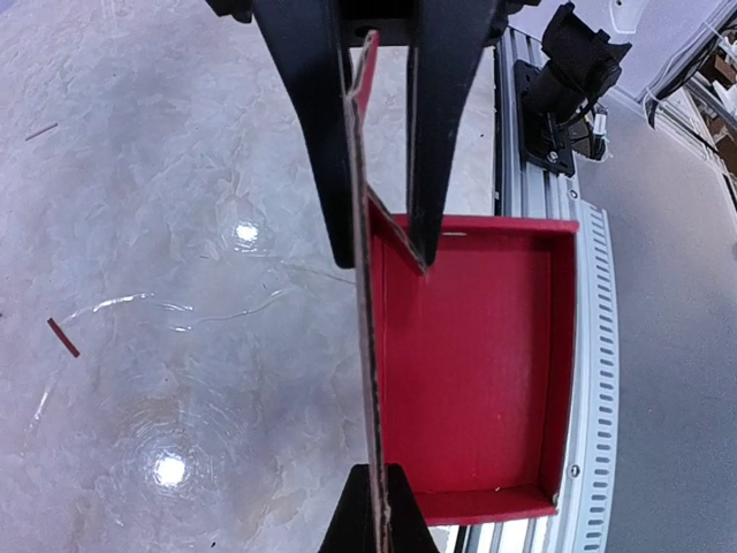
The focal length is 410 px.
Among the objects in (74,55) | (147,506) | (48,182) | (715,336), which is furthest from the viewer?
(715,336)

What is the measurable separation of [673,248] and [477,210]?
0.985ft

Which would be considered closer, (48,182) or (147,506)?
(147,506)

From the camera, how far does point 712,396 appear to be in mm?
344

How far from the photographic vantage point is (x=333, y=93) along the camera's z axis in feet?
0.26

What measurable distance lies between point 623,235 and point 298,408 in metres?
0.38

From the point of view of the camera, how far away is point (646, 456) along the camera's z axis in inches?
11.46

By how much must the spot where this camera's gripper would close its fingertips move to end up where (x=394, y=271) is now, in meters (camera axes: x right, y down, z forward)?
(0.009, -0.053, 0.070)

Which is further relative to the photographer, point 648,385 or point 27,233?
point 648,385

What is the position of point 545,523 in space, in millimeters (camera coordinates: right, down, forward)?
(132, 185, 248)

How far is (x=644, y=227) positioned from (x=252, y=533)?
1.654ft

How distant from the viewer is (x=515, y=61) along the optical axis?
1.618 ft

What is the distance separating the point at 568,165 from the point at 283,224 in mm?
316

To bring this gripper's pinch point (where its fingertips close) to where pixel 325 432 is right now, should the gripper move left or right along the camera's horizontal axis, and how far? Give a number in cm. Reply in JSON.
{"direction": "left", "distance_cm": 2.9}

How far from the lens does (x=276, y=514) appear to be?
215 millimetres

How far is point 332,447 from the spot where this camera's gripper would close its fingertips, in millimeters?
159

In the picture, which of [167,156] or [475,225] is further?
[167,156]

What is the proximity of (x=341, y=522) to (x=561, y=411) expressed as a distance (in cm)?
12.4

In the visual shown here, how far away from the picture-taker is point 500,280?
16.4cm

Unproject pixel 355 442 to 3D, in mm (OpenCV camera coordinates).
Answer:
(-9, 106, 246)

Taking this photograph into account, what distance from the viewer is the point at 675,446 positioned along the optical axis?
0.30 meters

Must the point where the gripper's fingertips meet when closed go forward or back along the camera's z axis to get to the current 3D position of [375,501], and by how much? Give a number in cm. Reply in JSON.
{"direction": "back", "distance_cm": 2.1}

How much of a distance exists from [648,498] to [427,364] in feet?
1.01

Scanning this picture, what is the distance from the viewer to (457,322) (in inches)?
6.46

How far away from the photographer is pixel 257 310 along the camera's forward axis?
265 millimetres

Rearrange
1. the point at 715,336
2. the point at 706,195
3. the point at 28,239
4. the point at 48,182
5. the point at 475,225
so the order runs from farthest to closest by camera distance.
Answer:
1. the point at 706,195
2. the point at 715,336
3. the point at 48,182
4. the point at 28,239
5. the point at 475,225

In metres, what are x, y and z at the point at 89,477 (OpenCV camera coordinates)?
(-0.175, 0.125, 0.190)
